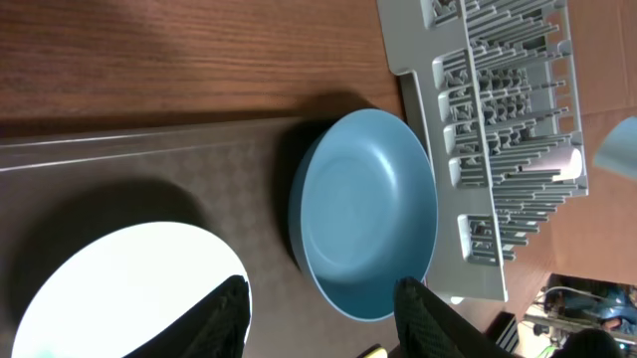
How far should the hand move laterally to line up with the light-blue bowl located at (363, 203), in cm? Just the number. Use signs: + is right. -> 4.9
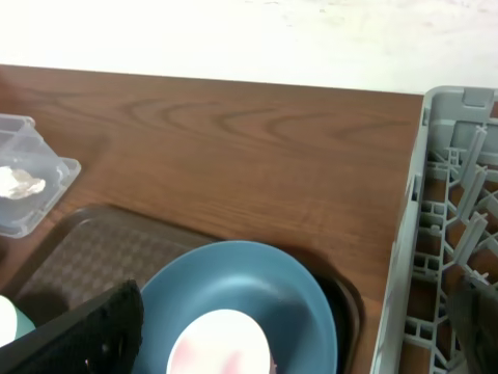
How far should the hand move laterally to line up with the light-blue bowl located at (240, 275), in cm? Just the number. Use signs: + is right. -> -5.5
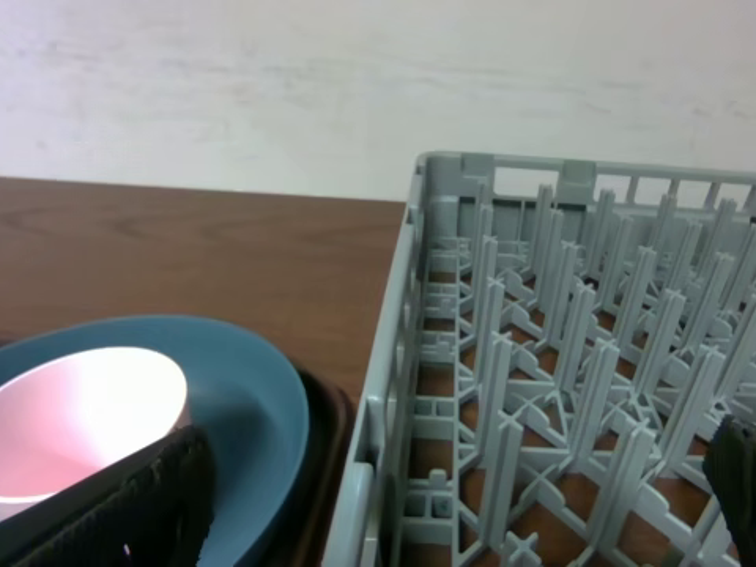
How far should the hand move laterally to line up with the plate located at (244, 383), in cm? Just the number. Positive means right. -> -12.6
